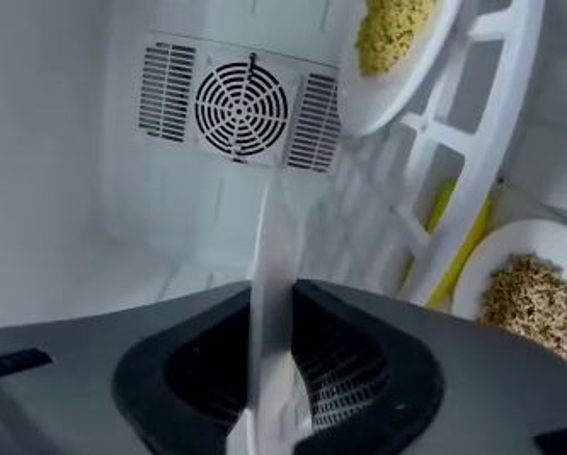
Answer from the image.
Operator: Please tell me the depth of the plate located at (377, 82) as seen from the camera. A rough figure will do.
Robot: 4 inches
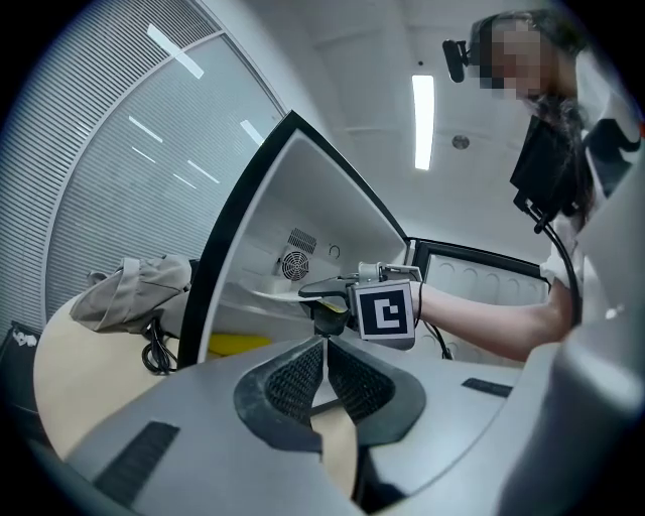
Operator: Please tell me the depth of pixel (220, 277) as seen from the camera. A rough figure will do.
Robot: 5 inches
